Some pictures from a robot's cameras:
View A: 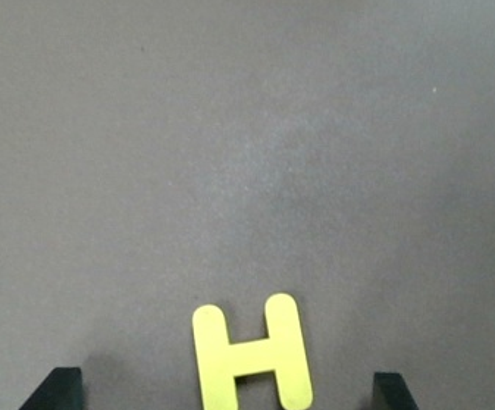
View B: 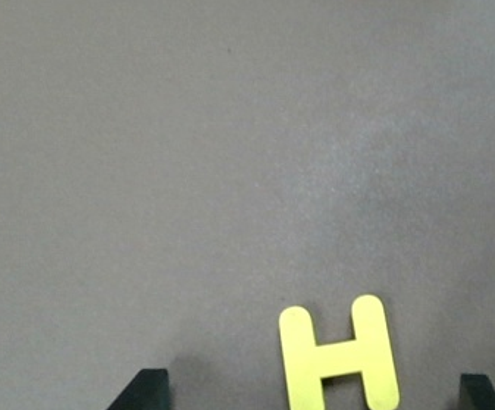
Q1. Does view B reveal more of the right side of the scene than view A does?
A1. No

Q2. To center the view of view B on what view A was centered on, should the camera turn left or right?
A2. Right

